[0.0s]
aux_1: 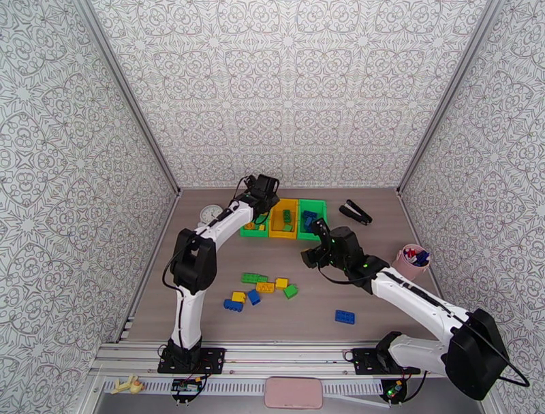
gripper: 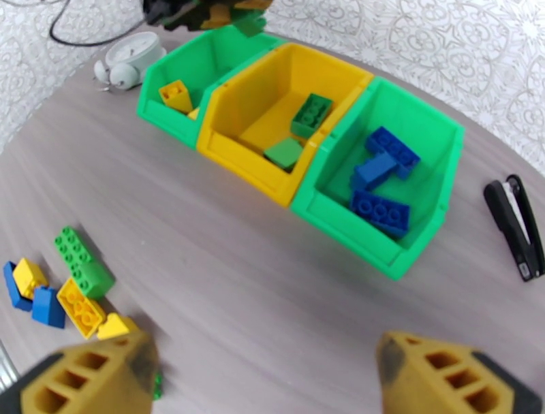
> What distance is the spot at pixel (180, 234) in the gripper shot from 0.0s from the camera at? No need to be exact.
11 in
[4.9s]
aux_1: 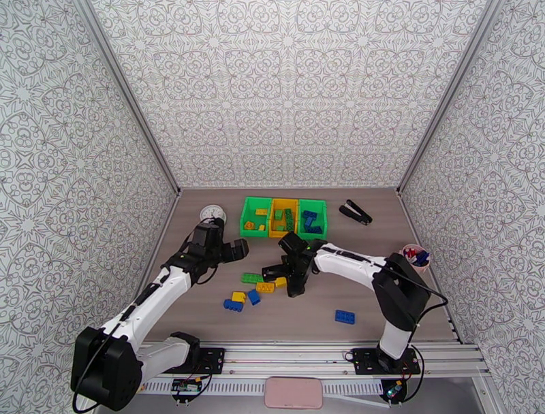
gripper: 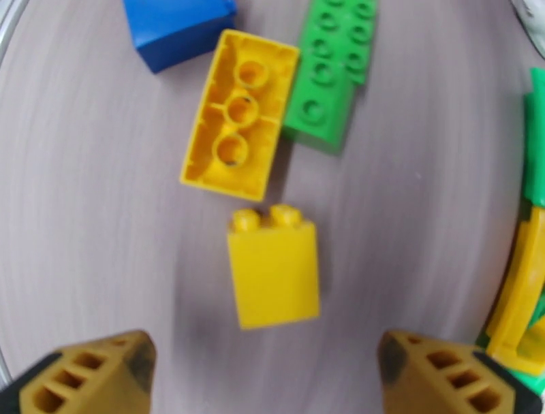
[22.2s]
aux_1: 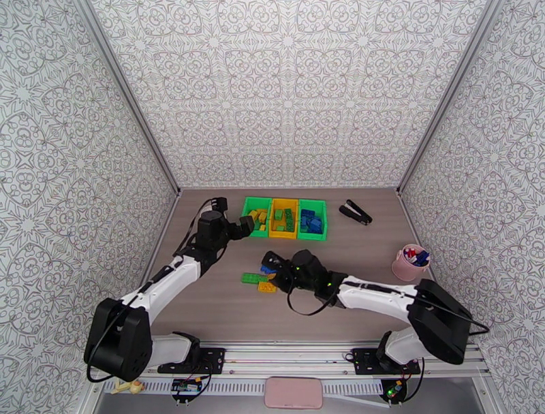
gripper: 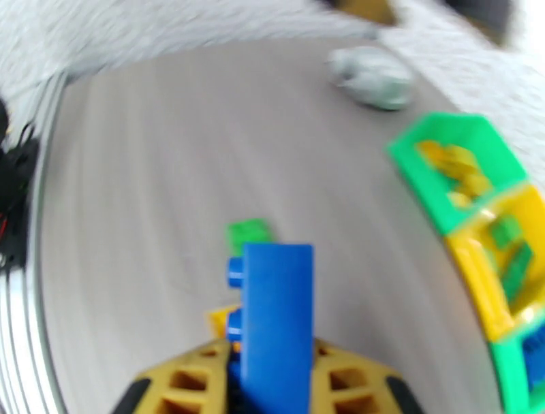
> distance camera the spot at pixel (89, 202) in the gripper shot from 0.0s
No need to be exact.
12 in
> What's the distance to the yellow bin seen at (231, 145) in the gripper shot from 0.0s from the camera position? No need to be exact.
11 in
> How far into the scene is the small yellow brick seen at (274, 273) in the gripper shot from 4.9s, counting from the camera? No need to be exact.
4 in
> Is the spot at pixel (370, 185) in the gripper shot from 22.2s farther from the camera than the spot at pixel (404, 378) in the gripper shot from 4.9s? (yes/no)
yes
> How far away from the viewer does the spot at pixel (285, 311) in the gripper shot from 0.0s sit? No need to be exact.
10 in
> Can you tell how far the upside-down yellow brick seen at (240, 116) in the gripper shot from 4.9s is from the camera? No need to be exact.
4 in
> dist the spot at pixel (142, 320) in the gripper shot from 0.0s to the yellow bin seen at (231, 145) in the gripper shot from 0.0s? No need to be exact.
8 in
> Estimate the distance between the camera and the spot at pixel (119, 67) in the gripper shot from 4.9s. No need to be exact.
4 in
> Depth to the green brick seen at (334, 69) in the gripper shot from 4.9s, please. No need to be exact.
4 in
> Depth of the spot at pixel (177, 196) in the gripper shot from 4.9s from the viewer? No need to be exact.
5 in
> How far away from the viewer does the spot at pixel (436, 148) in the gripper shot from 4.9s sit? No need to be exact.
6 in
